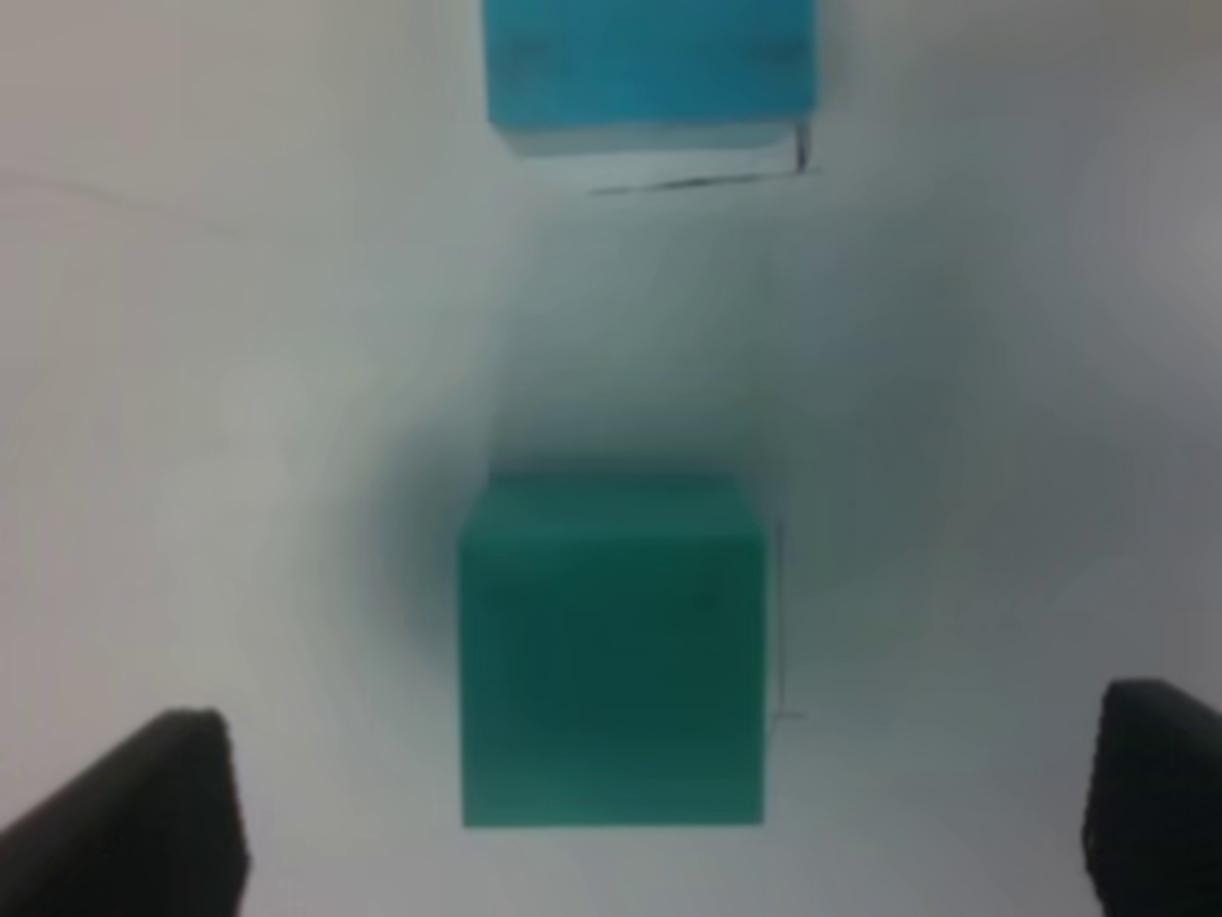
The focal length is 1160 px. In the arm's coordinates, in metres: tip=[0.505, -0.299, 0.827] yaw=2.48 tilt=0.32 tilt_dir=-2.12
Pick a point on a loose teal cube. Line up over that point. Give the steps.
Loose teal cube: at (611, 652)
Spot straight below the gripper: (635, 677)
Gap right in the image ≈ -0.003 m
Gap up in the image ≈ 0.003 m
Image right, in the arm's axes = (cos(yaw), sin(yaw)) = (cos(2.48), sin(2.48)) = (-0.789, 0.614)
Image up, in the arm's axes = (-sin(yaw), cos(yaw)) = (-0.614, -0.789)
Move = gap right × image right + gap up × image up = -0.003 × (-0.789, 0.614) + 0.003 × (-0.614, -0.789) = (0.001, -0.004) m
Target = tip + move = (0.505, -0.299) + (0.001, -0.004) = (0.506, -0.303) m
Distance to move = √(0.001² + (-0.004)²) = 0.004 m
Lined up before the move (within 0.02 m)? 0.004 < 0.02, so yes
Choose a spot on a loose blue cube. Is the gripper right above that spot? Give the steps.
Loose blue cube: at (648, 65)
Spot straight below the gripper: (635, 677)
Gap right in the image ≈ 0.001 m
Gap up in the image ≈ 0.074 m
Image right, in the arm's axes = (cos(yaw), sin(yaw)) = (cos(2.48), sin(2.48)) = (-0.789, 0.614)
Image up, in the arm's axes = (-sin(yaw), cos(yaw)) = (-0.614, -0.789)
Move = gap right × image right + gap up × image up = 0.001 × (-0.789, 0.614) + 0.074 × (-0.614, -0.789) = (-0.046, -0.058) m
Target = tip + move = (0.505, -0.299) + (-0.046, -0.058) = (0.459, -0.357) m
Distance to move = √((-0.046)² + (-0.058)²) = 0.074 m
Lined up (within 0.02 m)? 0.074 ≥ 0.02, so no
